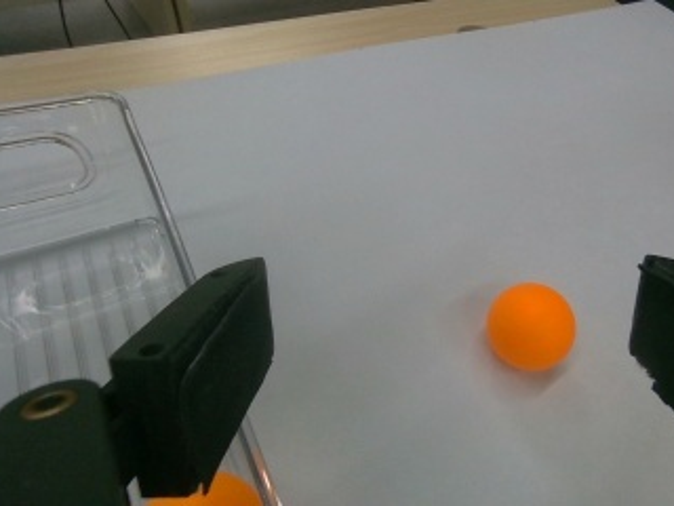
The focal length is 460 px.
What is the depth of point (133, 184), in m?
0.250
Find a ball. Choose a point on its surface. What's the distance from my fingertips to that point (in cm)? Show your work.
Where the fingertips would meet: pixel (445, 283), depth ~ 11.4 cm
Ball: pixel (529, 323), depth ~ 19.7 cm
Ahead = object depth - fingertip depth = 19.7 - 11.4 = 8.3 cm
Right of the fingertips ~ 4.3 cm
Down from the fingertips ~ 2.3 cm
Distance = sqrt(ahead**2 + right**2 + down**2) = sqrt(8.3**2 + 4.3**2 + 2.3**2) = 9.6 cm
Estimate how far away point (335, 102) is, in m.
0.323
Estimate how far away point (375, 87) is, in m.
0.341
